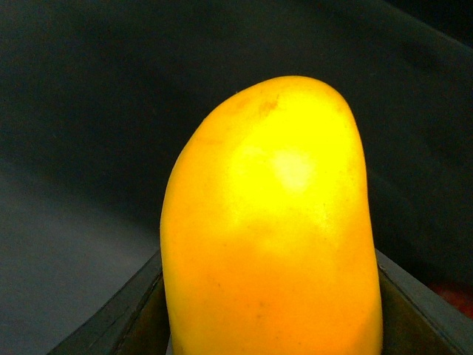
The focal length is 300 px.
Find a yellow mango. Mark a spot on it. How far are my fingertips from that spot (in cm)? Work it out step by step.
Where the fingertips would meet: at (260, 247), depth ≈ 10.0 cm
Yellow mango: at (270, 269), depth ≈ 6.4 cm
Ahead = object depth − fingertip depth = 6.4 − 10.0 = -3.6 cm
Right of the fingertips ≈ -0.1 cm
Down from the fingertips ≈ -0.3 cm
Total distance = √(ahead² + right² + down²) = √((-3.6)² + (-0.1)² + (-0.3)²) = 3.6 cm
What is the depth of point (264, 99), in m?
0.075
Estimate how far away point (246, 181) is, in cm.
6.6
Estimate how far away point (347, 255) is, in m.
0.068
